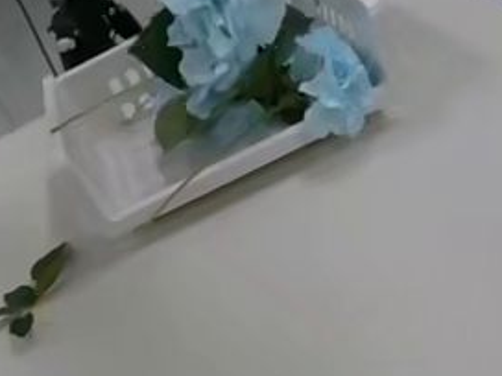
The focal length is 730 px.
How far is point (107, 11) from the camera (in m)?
1.256
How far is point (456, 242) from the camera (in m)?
0.602
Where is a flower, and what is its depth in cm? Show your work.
Location: (342, 94)
Edges: (300, 91), (367, 71)
Size in pixels = sqrt((367 - 300)^2 + (91 - 71)^2) = 70 px
Actual size: about 6.8 cm
Distance = focal length * actual size / size in pixels = 730 * 6.8 / 70 = 70.9 cm
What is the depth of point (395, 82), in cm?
81.8
